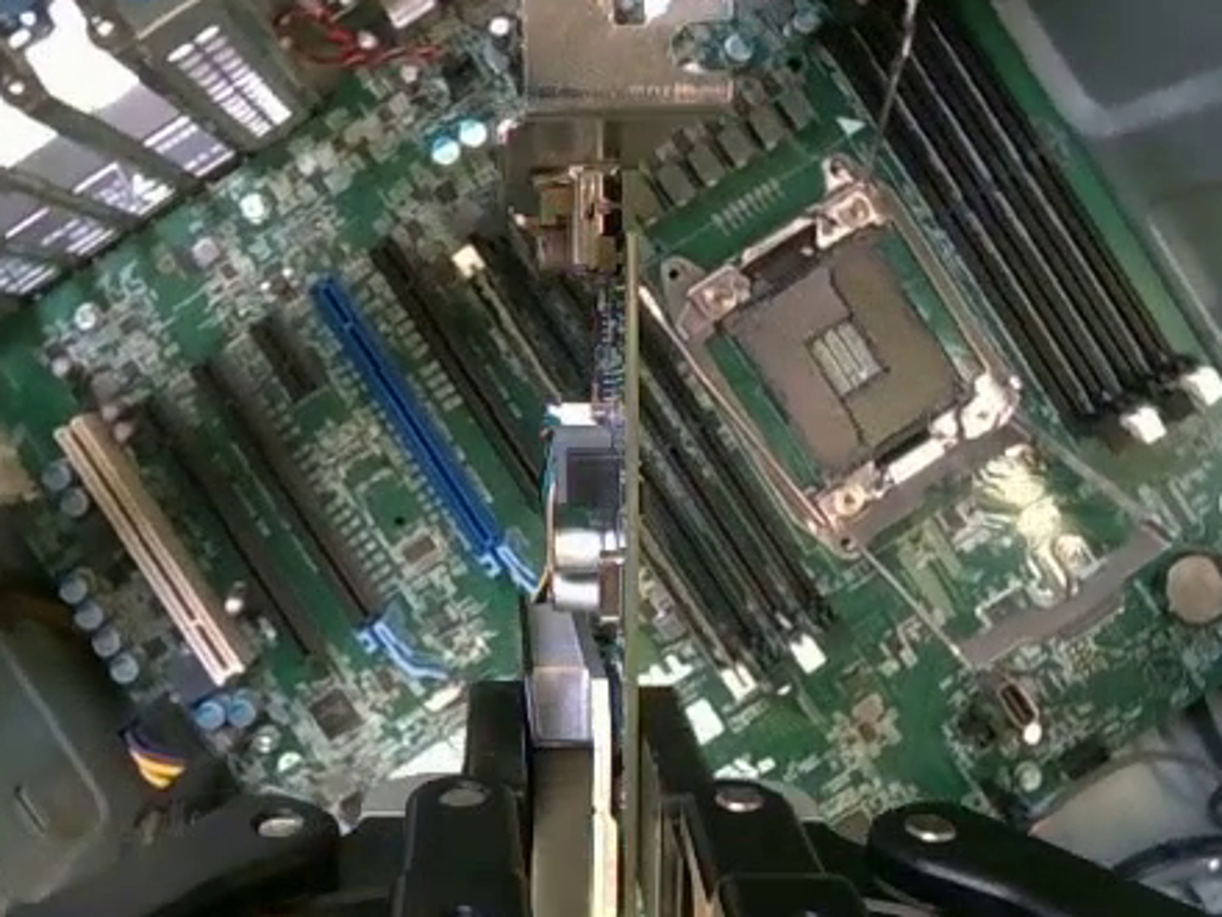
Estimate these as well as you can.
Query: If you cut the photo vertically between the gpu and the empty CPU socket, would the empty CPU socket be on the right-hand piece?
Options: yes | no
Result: yes
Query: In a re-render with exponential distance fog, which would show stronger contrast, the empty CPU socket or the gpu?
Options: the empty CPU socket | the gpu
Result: the gpu
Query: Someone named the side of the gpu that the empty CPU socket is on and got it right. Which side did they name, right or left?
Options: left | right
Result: right
